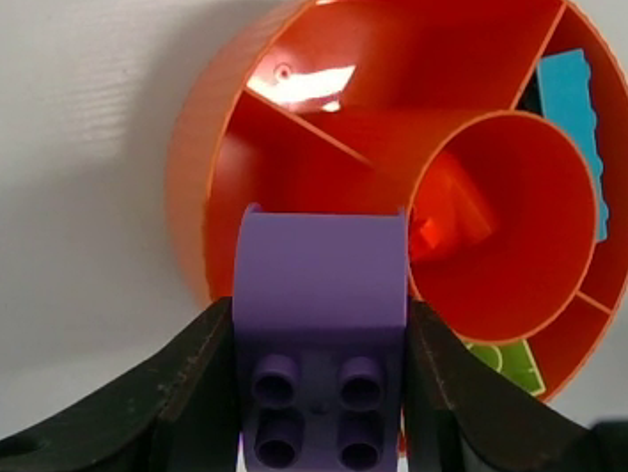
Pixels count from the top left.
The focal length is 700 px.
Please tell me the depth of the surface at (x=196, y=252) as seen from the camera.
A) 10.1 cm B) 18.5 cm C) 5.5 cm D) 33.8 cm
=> B) 18.5 cm
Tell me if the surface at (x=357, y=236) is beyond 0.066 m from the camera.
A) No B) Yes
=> B) Yes
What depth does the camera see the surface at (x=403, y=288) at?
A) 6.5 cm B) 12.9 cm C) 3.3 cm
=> B) 12.9 cm
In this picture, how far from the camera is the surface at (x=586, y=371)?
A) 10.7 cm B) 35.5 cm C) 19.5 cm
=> B) 35.5 cm
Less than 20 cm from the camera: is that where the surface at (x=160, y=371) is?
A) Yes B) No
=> A) Yes
